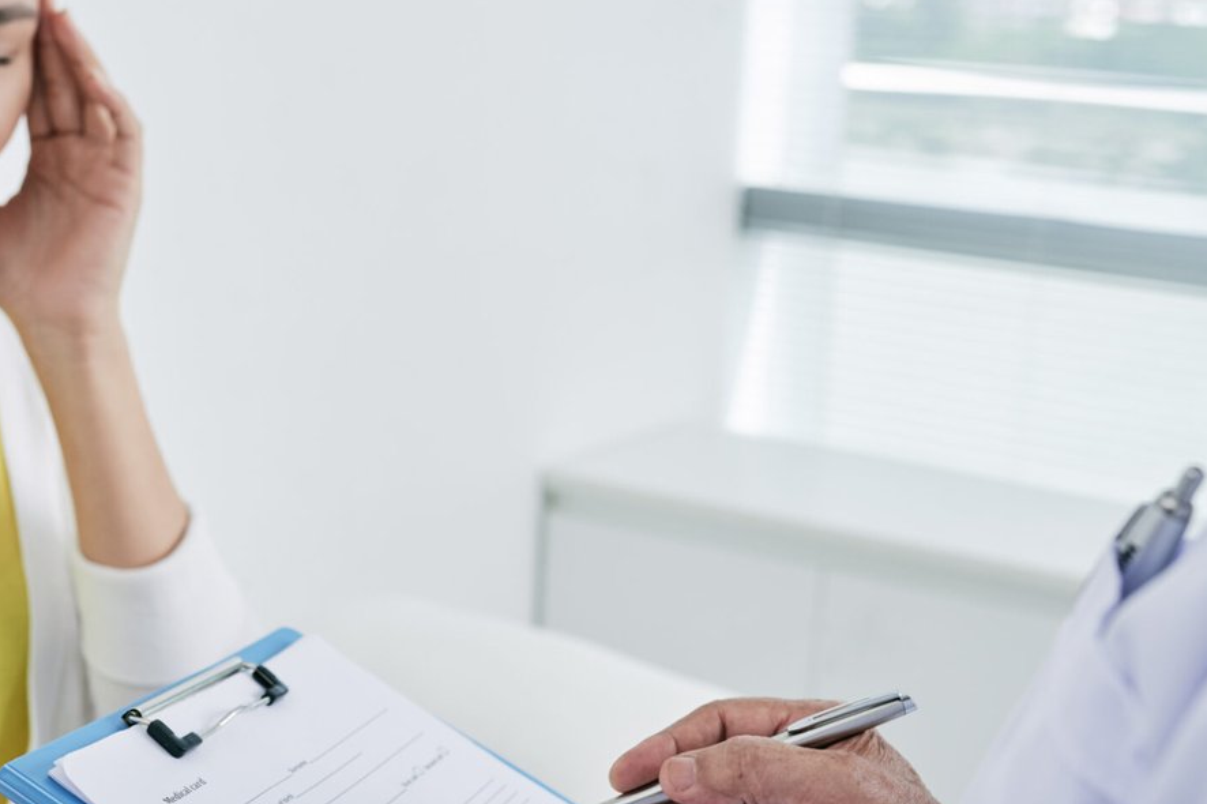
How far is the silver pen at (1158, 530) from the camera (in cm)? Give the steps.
Edges: (1198, 466), (1121, 594)
Real size across the view ≈ 5.2 cm
Size in pixels = √((1198 - 1121)² + (594 - 466)²) = 149 px
Focal length ≈ 1660 px
Distance from the camera = focal length × real size / size in pixels = 1660 × 5.2 / 149 = 57.9 cm
